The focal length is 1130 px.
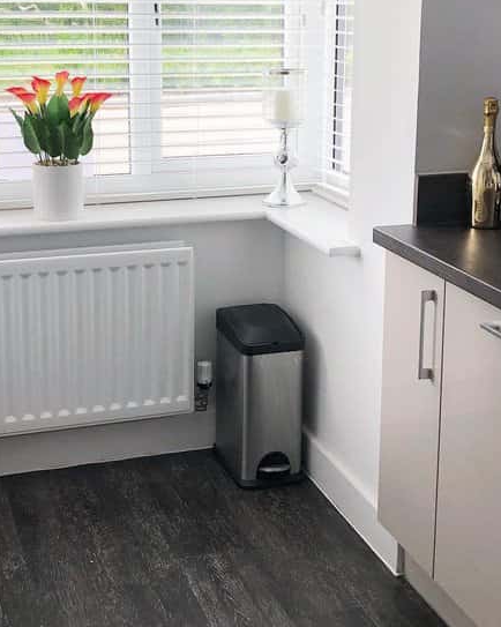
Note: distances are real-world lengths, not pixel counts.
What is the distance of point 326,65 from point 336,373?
1031mm

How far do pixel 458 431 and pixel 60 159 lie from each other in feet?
5.03

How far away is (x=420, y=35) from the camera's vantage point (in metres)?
2.68

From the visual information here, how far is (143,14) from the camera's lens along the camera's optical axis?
11.5ft

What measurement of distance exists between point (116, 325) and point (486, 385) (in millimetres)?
1491

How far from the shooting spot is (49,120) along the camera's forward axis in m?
3.28

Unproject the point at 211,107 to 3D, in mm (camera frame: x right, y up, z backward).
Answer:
(-127, 673, -3648)

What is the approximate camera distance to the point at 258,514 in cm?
336

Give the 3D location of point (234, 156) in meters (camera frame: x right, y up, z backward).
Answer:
(-0.05, 0.52, -3.72)

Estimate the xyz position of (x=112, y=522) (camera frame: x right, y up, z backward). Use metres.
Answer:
(-0.40, -0.60, -3.33)

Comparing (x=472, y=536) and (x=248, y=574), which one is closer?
(x=472, y=536)

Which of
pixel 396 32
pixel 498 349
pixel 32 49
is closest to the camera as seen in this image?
pixel 498 349

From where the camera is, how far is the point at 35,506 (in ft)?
11.2

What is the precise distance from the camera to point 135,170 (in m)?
3.64

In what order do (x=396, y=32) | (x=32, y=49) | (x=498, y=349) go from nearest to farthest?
1. (x=498, y=349)
2. (x=396, y=32)
3. (x=32, y=49)

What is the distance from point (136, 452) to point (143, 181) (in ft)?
2.91

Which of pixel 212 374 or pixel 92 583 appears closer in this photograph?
pixel 92 583

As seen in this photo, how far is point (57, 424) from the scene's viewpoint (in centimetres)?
352

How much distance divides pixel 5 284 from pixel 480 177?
145 cm

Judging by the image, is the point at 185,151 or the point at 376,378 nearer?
the point at 376,378

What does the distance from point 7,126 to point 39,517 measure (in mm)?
1184

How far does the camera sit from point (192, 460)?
374 cm

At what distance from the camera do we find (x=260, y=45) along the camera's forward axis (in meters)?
3.66
